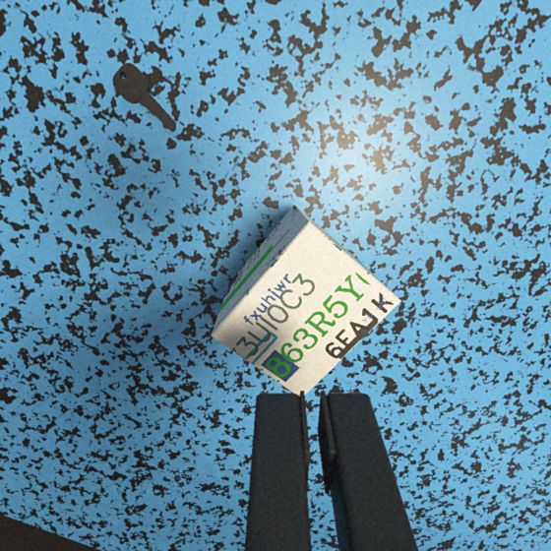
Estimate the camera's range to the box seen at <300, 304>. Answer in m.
Approx. 0.153 meters

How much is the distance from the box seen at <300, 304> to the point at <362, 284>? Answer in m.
Approx. 0.031 meters

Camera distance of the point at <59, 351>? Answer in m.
Approx. 0.254 meters

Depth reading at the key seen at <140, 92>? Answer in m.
Approx. 0.195 meters

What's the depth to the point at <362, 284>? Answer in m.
Approx. 0.151 meters

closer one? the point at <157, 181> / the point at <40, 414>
The point at <157, 181>

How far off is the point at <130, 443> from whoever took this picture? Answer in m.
Approx. 0.284 meters

